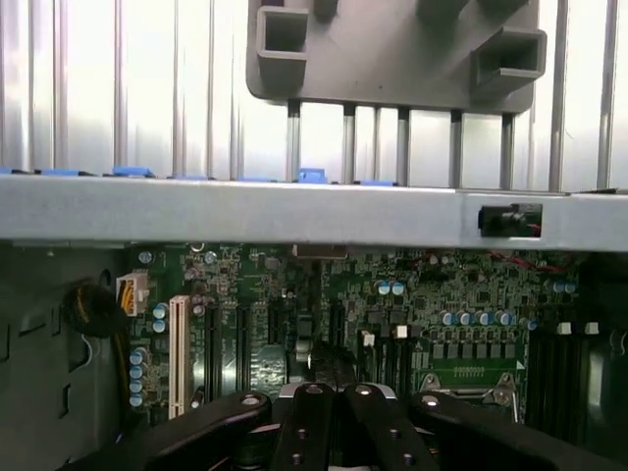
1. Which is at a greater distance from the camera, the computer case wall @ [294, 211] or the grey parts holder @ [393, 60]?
The grey parts holder, it's more distant.
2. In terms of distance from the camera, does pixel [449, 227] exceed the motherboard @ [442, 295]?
no
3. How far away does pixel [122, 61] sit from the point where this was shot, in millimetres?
Pixel [122, 61] sits about 260 millimetres away.
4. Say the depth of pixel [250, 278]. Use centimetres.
About 25.6 centimetres from the camera.
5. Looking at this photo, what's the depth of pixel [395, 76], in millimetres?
Looks like 273 millimetres.
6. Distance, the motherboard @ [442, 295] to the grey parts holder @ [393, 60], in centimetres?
About 16.9 centimetres.
